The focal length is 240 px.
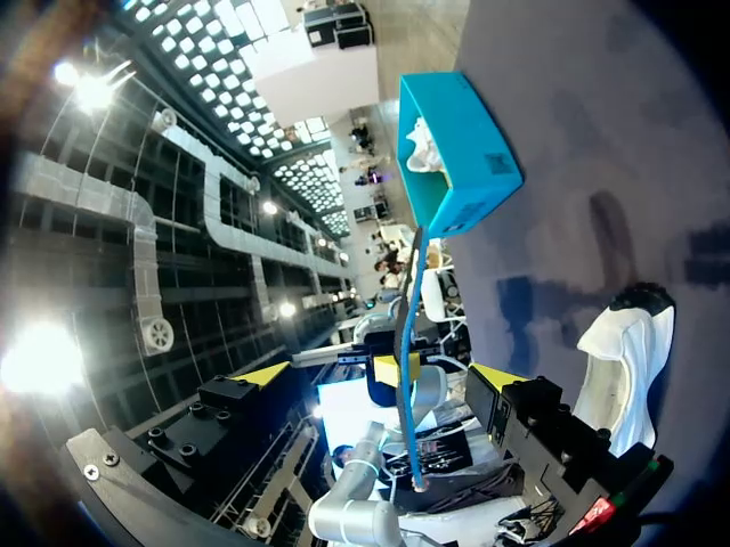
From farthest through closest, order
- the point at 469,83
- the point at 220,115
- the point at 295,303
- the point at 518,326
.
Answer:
the point at 295,303 → the point at 220,115 → the point at 518,326 → the point at 469,83

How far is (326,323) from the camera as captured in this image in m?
8.014

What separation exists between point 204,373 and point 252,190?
532.9 centimetres

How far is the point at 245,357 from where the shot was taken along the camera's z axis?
5336mm

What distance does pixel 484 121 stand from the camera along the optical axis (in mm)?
346

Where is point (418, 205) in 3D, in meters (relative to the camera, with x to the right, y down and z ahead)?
(0.113, -0.228, 0.706)

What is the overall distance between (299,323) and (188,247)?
4.332 m

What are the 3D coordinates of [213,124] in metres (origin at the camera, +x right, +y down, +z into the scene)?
(-4.583, -4.263, 4.328)

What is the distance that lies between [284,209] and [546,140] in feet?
27.035

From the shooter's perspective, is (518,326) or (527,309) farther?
(518,326)

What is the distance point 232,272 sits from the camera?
5.406 meters

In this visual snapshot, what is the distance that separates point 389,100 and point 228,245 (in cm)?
506.1

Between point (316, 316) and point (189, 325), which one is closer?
point (189, 325)

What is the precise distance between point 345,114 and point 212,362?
290.89 inches

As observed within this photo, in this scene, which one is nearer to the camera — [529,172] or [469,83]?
[529,172]

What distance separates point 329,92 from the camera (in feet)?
13.642

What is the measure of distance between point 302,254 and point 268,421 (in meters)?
8.185

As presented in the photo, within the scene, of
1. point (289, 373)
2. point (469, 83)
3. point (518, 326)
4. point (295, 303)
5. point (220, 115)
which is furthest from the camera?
point (295, 303)

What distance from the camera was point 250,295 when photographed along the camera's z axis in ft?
19.449

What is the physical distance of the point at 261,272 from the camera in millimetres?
6312

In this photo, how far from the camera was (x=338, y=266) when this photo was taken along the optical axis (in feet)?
26.432

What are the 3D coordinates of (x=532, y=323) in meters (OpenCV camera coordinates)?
(0.317, 0.090, 0.429)

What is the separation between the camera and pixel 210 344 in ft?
14.088
